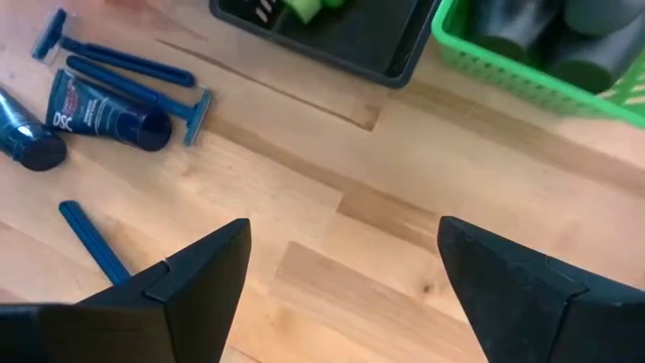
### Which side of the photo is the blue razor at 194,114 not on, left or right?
Right

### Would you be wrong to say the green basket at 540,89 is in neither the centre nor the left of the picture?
No

